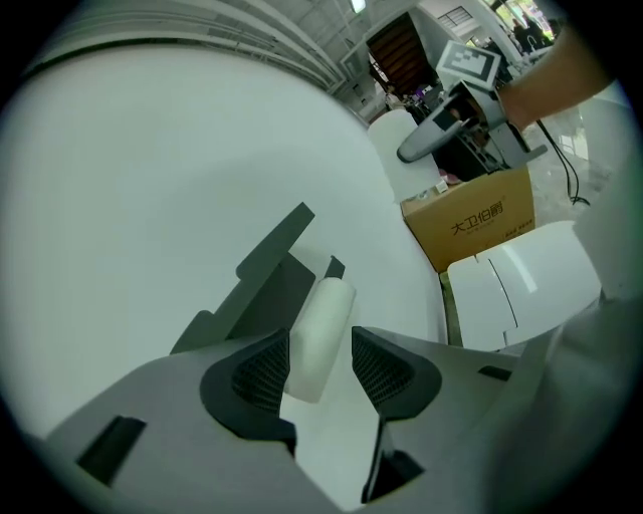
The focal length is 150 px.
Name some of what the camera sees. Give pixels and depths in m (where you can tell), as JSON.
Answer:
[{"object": "dark wall holder", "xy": [263, 296], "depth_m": 0.176}, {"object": "old roll", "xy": [318, 336]}]

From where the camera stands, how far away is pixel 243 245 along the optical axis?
0.186 m

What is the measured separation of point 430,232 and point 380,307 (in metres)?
0.793

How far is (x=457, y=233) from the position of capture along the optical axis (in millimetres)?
748

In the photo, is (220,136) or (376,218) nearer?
(220,136)

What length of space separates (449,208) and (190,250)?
107.4 cm

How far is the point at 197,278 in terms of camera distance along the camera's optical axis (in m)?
0.136

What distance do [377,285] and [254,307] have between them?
0.974 ft

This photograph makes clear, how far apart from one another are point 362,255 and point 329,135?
2.180ft

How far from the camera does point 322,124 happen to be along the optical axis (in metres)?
0.663

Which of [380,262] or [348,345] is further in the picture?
[380,262]

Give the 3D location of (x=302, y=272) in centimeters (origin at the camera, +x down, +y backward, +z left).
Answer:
(2.8, -22.9, 2.9)

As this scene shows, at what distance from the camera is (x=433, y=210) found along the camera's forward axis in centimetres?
75.6

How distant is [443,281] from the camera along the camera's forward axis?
0.938m

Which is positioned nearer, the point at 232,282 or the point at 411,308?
the point at 232,282

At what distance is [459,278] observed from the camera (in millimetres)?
508

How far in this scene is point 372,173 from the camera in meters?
0.849

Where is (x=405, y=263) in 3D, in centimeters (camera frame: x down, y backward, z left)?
(3.8, -57.9, -34.5)
